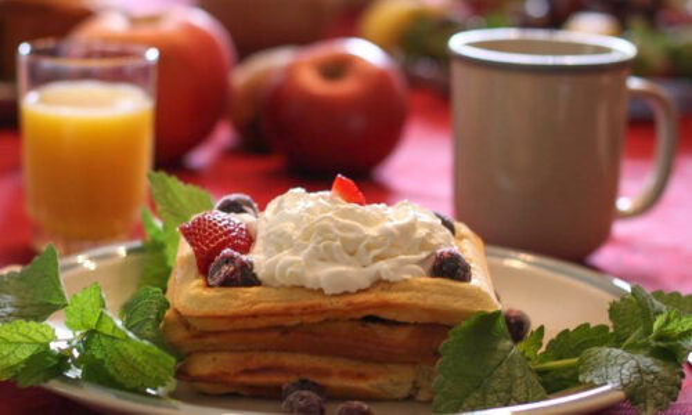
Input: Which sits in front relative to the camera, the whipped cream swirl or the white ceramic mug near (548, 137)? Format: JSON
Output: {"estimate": "whipped cream swirl"}
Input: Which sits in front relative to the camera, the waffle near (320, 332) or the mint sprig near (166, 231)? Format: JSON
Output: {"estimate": "waffle"}
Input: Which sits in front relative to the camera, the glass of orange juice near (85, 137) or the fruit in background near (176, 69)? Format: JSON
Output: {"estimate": "glass of orange juice"}
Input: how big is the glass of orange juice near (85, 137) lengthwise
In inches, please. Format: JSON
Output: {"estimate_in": 3.5}
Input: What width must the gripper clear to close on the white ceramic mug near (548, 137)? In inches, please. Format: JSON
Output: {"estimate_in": 3.6}
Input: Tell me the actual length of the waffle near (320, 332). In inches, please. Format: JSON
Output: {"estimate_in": 4.2}
